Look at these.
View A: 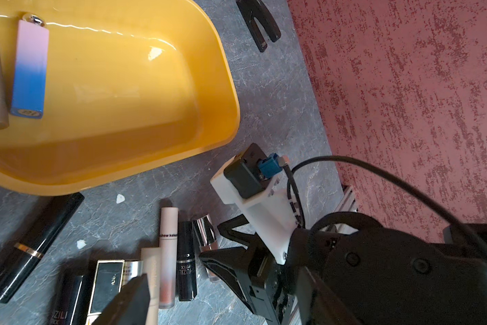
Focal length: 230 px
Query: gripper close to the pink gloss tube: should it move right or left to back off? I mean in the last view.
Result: right
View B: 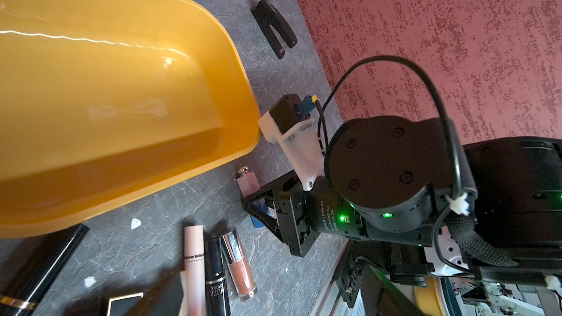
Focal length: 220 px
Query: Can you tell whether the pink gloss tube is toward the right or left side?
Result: left
